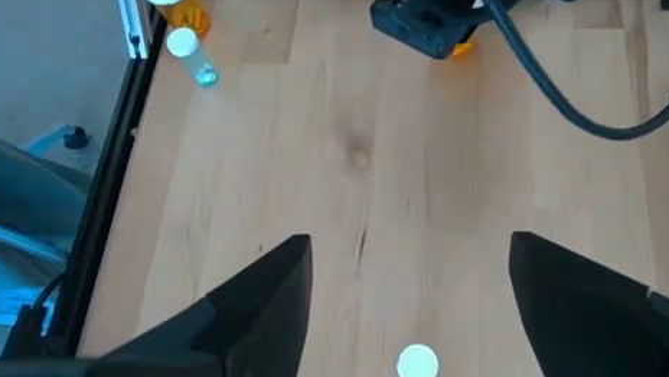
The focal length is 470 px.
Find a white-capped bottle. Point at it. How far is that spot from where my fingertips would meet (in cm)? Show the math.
Where the fingertips would meet: at (420, 252), depth ≈ 10.9 cm
White-capped bottle: at (417, 367), depth ≈ 30.5 cm
Forward = object depth - fingertip depth = 30.5 - 10.9 = 19.6 cm
Right of the fingertips ≈ 1.7 cm
Down from the fingertips ≈ 10.9 cm
Total distance = √(forward² + right² + down²) = √(19.6² + 1.7² + 10.9²) = 22.5 cm
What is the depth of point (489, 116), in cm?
43.4
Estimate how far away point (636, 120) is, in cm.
41.9
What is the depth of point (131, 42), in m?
0.483
